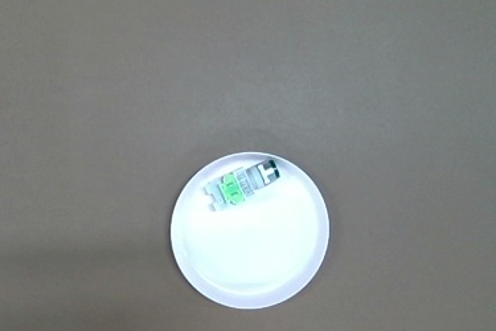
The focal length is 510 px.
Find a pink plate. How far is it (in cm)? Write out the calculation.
Location: (255, 254)
Edges: (171, 231), (330, 231)
Size in pixels = 330 - 171 = 159 px
Real size: about 18.7 cm
Depth = focal length * real size / size in pixels = 510 * 18.7 / 159 = 60.0 cm
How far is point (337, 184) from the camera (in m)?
0.605
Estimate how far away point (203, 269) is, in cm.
62.1
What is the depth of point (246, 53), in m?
0.588
